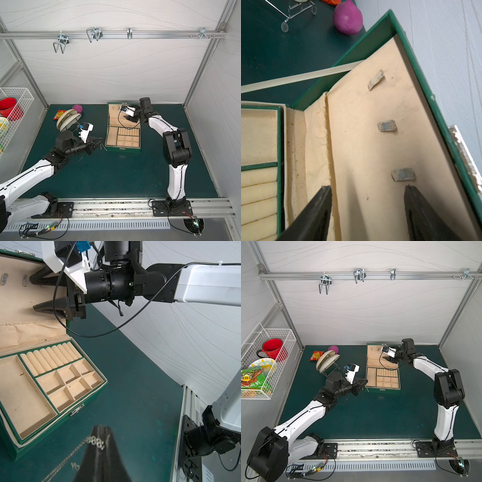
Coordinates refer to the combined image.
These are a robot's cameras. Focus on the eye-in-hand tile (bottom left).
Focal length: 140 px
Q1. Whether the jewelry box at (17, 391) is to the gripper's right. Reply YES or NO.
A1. NO

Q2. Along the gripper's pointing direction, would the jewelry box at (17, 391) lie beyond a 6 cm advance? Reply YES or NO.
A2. YES

